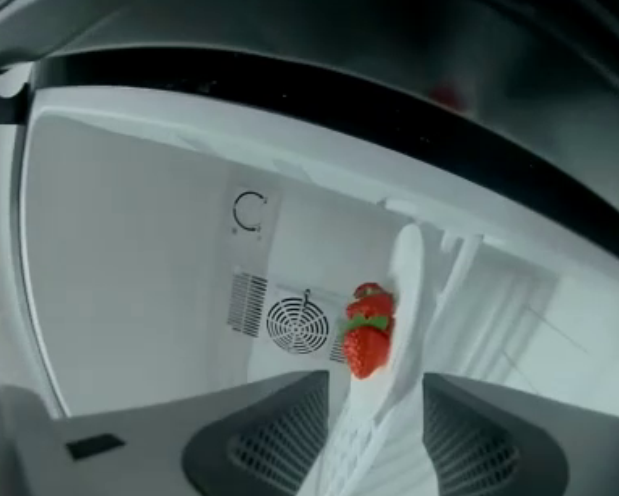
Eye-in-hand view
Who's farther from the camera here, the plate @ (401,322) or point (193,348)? point (193,348)
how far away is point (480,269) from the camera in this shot approx. 0.251 m
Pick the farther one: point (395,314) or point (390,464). point (390,464)
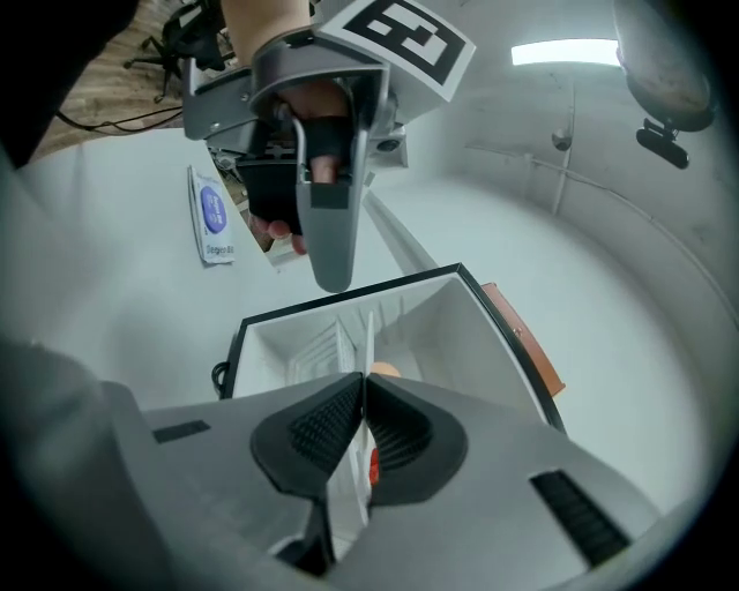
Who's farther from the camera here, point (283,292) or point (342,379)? point (283,292)
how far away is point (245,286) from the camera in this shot approx. 0.412 m
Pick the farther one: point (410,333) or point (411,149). point (411,149)
